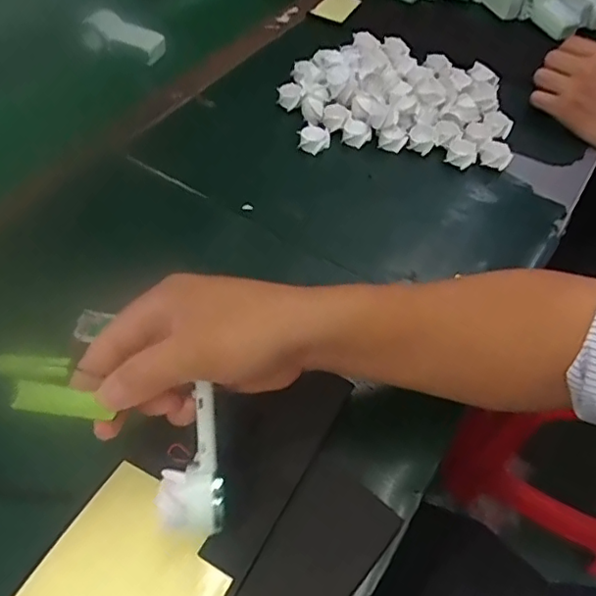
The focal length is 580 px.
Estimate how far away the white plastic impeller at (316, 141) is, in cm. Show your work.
Edges: (299, 139), (330, 139)
Physical size ≈ 3.1 cm
Size in pixels = 330 - 299 = 31 px
Depth = focal length × physical size / size in pixels = 580 × 3.1 / 31 = 58.0 cm
